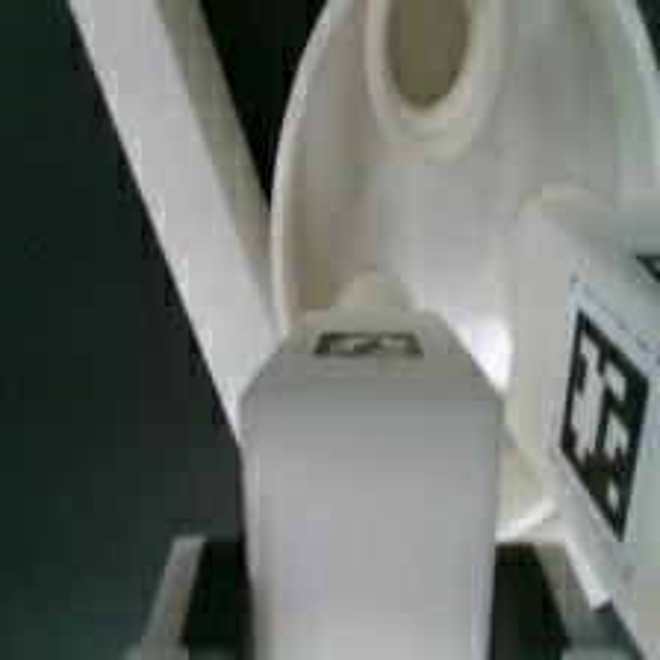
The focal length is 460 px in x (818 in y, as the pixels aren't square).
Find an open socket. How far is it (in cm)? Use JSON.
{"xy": [428, 60], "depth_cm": 13.4}
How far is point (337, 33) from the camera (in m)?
0.124
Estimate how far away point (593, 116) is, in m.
0.128
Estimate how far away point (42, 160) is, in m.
0.160
